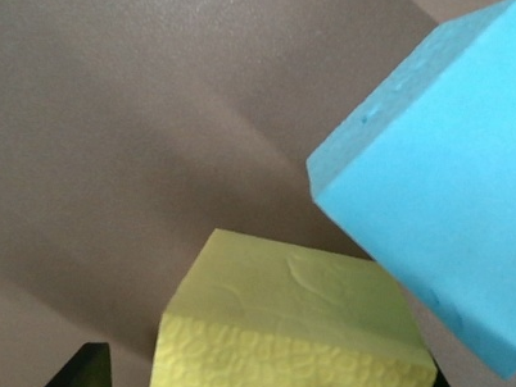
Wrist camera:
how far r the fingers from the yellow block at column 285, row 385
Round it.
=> 6 centimetres
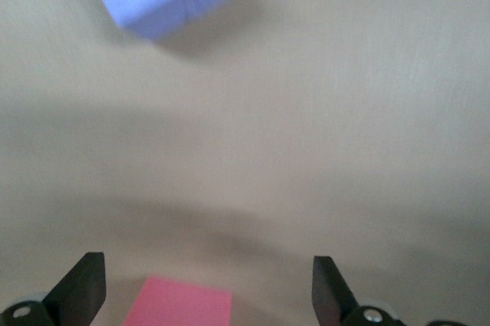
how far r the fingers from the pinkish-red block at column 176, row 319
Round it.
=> 6 centimetres
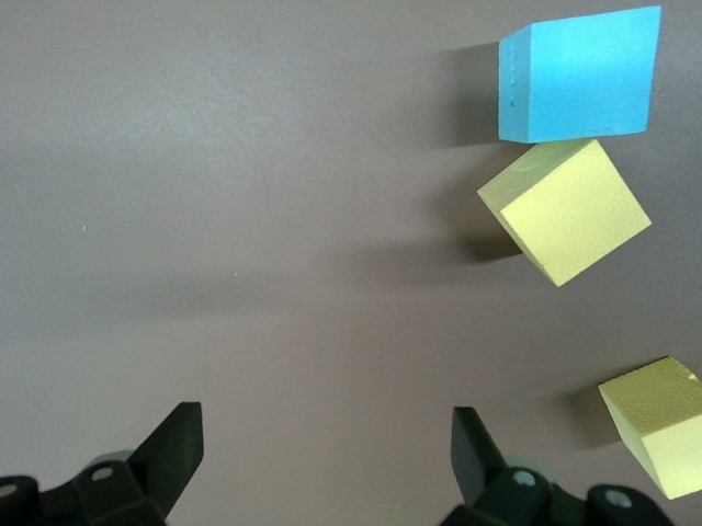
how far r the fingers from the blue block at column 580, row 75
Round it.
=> 21 centimetres
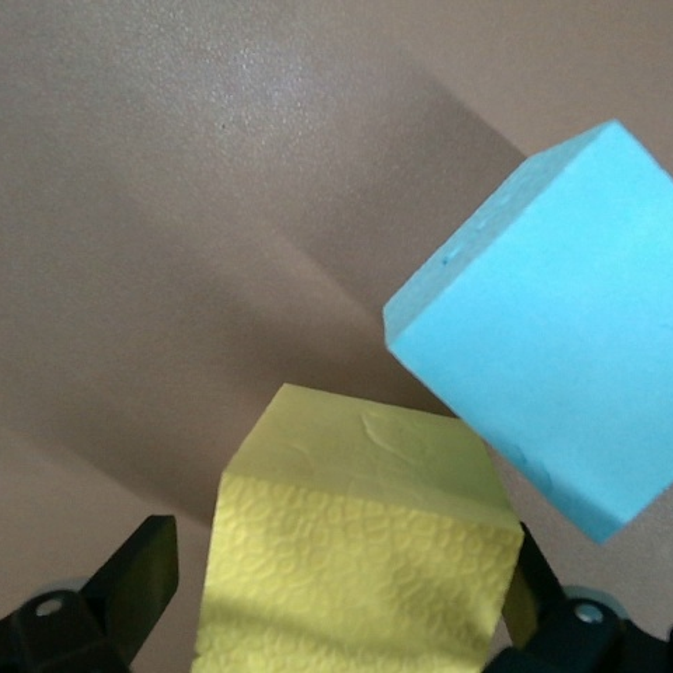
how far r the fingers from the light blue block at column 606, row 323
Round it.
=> 11 centimetres
